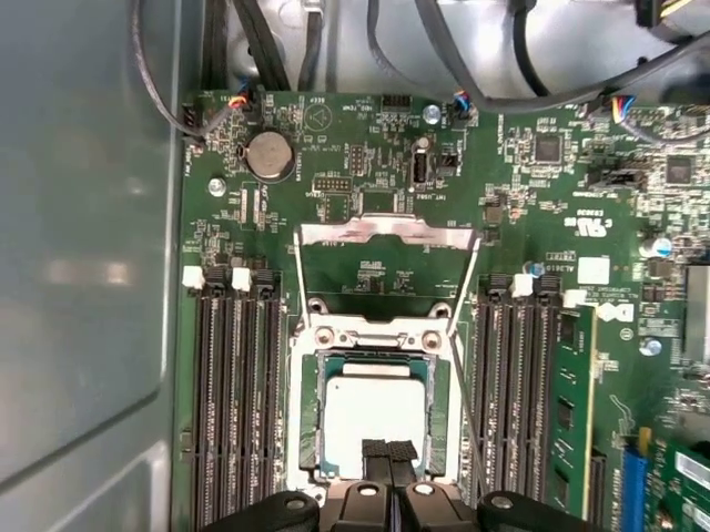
How far from point (90, 469) is point (653, 190)? I need it in inches.
Answer:
10
Is it the grey case wall seen at (79, 245) or point (536, 141) that's farther from the camera?
Answer:
point (536, 141)
Estimate the real-world distance between the grey case wall seen at (79, 245) and point (536, 141). I need it in inches.
Answer:
7
Does point (69, 263) or point (500, 329) sit farther from the camera?
Answer:
point (500, 329)
Range to point (610, 349)? I need it in inches.
Answer:
8
Camera distance of point (90, 469)? I need it in inches.
Answer:
6
depth of point (653, 190)
I need it in inches.
Answer:
8
Taking depth into account, what's the distance between point (69, 263) and point (610, 349)? I need it in inches.
Answer:
8
